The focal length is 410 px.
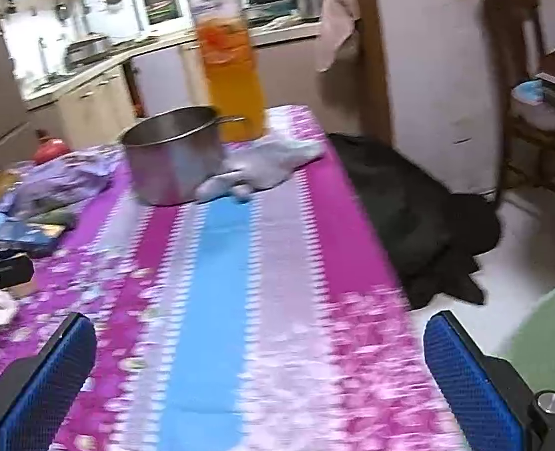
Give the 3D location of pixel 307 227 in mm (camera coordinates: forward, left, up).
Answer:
(406, -29, -2)

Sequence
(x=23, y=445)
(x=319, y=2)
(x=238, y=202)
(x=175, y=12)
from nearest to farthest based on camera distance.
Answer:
(x=23, y=445), (x=238, y=202), (x=319, y=2), (x=175, y=12)

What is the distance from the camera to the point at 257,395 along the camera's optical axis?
249 mm

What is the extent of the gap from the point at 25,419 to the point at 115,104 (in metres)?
2.604

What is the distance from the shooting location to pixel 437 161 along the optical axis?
1595mm

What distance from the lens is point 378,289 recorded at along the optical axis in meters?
0.313

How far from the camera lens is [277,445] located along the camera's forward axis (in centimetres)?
21.6

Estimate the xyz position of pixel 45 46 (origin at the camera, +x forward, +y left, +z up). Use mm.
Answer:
(2291, 1595, 1210)

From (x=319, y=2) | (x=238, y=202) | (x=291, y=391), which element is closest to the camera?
(x=291, y=391)

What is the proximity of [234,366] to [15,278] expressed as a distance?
0.519 feet

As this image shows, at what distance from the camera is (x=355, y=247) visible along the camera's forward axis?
0.365 meters

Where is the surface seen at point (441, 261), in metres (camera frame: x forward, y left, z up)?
(1.276, -0.539, -0.123)

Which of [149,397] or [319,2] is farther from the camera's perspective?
[319,2]

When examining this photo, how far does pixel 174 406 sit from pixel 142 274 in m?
0.165

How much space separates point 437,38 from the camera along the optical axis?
1329mm

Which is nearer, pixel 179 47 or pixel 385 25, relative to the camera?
pixel 385 25

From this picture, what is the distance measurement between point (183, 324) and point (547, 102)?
2.626ft

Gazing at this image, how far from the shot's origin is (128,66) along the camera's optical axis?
2.825m

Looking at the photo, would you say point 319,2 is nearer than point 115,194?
No

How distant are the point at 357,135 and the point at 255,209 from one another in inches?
56.42

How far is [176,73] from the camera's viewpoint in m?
2.900

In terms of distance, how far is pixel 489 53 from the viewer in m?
1.368

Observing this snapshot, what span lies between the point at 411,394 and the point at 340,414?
0.045 meters
